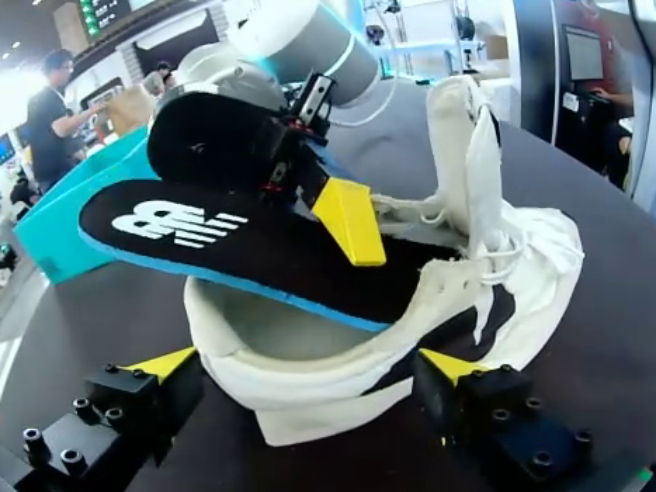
distance from camera to the spot at pixel column 447, row 236:
7 inches
depth at the insole @ column 242, row 249:
5 inches
which farther the spot at pixel column 520, row 121 vs the spot at pixel column 73, row 253:
the spot at pixel column 520, row 121
farther target (the spot at pixel column 269, row 68, the spot at pixel column 224, row 418):
the spot at pixel column 269, row 68
